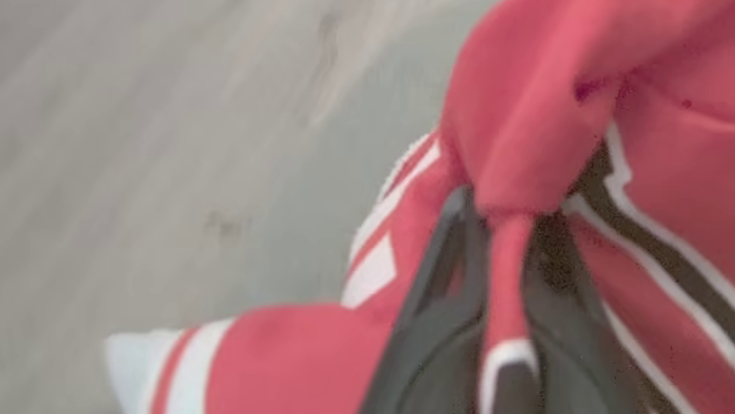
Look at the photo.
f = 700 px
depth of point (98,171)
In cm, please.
89.0 cm

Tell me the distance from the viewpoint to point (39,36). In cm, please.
111.7 cm

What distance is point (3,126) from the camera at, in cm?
100.4 cm

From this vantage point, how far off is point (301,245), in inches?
9.2 in

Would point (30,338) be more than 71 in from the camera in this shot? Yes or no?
No

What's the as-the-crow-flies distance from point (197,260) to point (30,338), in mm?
178 mm

